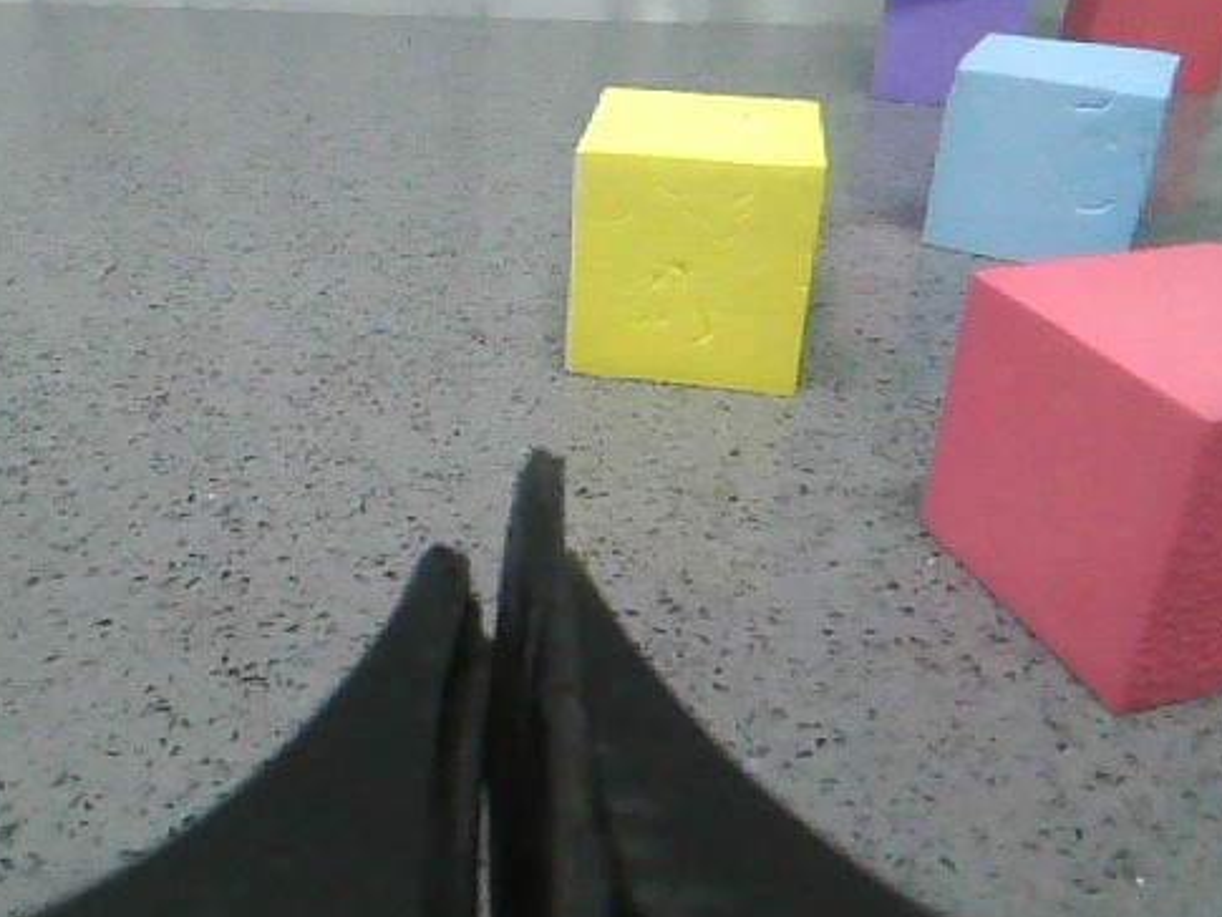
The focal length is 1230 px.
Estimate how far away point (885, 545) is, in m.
0.261
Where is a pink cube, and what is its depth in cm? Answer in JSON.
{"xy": [1155, 467], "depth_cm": 20.2}
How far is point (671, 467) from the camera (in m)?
0.287
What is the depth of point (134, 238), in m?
0.409
